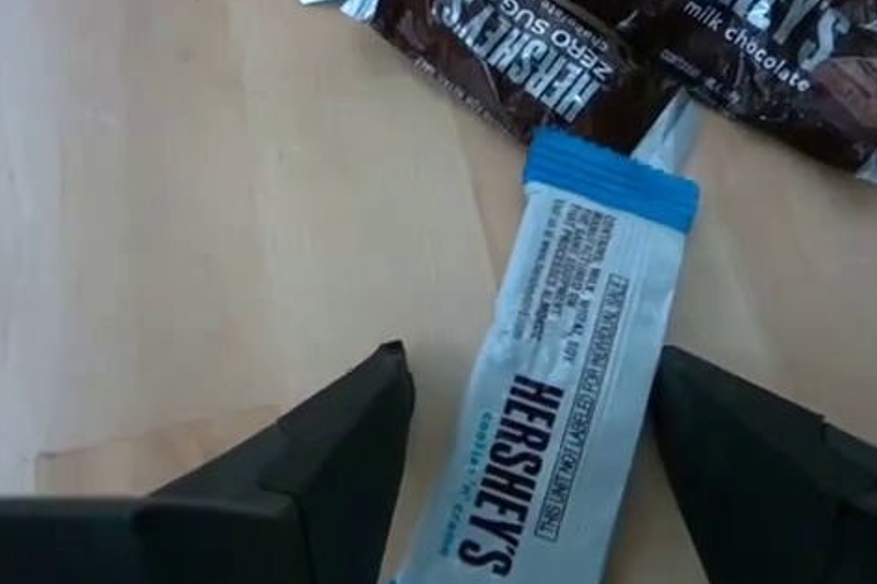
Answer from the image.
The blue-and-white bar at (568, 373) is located 1.0 centimetres from the end effector's fingertips.
